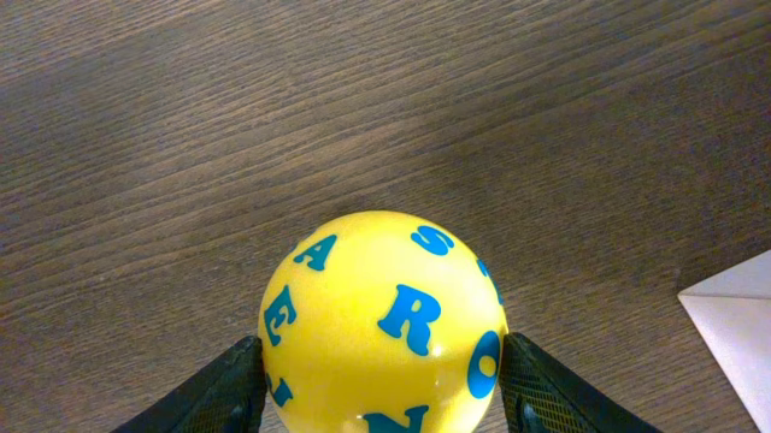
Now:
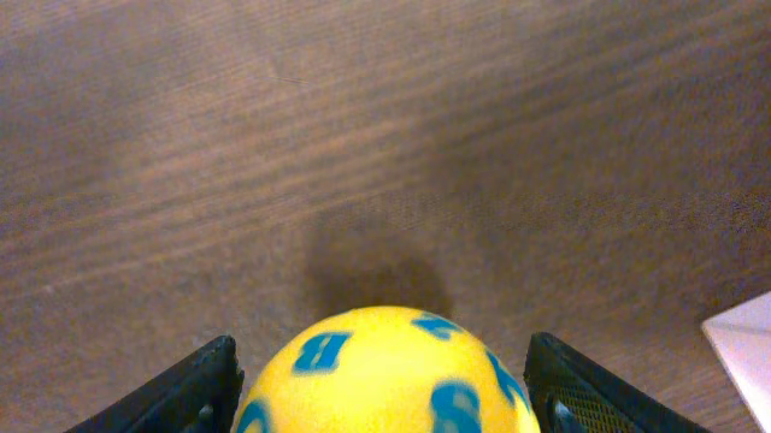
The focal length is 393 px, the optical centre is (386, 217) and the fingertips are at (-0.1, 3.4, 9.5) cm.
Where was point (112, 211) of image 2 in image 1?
[152, 207]
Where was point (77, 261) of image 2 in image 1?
[124, 253]
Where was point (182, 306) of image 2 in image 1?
[217, 289]
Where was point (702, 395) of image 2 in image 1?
[680, 357]
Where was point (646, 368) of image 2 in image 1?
[629, 335]
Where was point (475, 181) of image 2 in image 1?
[473, 173]
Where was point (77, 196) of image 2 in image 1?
[120, 196]
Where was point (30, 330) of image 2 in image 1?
[86, 313]
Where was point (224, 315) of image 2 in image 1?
[254, 296]
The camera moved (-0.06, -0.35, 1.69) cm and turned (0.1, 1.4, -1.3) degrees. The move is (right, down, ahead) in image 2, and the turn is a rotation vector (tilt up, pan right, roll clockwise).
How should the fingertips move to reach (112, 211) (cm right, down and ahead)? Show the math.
In image 1: (152, 207)
Lens distortion: small
Without the rotation = (152, 207) rotated by (-0.1, -1.4, 1.3) degrees = (139, 202)
Parallax in x = 139 − 112 = 27 px
Pixels from centre = 139 − 386 = -247 px
Depth = (focal length × move right − pixels from centre × move ahead) ÷ parallax = (393 × (-0.06) − (-247) × 1.69) ÷ 27 = (-23.58 − (-417.43)) ÷ 27 = 393.85 ÷ 27 = 14.6 cm
Right of the camera = (x − centre x) × depth ÷ focal length = (112 − 386) × 14.6 ÷ 393 = -10.2 cm
Down from the camera = (y − centre y) × depth ÷ focal length = (211 − 217) × 14.6 ÷ 393 = -0.2 cm
Offset = (right, down, depth) − fingertips = (-10.2, -0.2, 14.6) − (-0.1, 3.4, 9.5) = (-10.1, -3.6, 5.1) cm
Between the fingers? no
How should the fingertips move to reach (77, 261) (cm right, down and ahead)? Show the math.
In image 1: (124, 253)
Lens distortion: small
Without the rotation = (124, 253) rotated by (-0.1, -1.4, 1.3) degrees = (109, 248)
Parallax in x = 109 − 77 = 32 px
Pixels from centre = 109 − 386 = -277 px
Depth = (focal length × move right − pixels from centre × move ahead) ÷ parallax = (393 × (-0.06) − (-277) × 1.69) ÷ 32 = (-23.58 − (-468.13)) ÷ 32 = 444.55 ÷ 32 = 13.9 cm
Right of the camera ≈ -11.1 cm
Down from the camera ≈ 1.6 cm
Offset = (right, down, depth) − fingertips = (-11.1, 1.6, 13.9) − (-0.1, 3.4, 9.5) = (-11.0, -1.8, 4.4) cm
Between the fingers? no
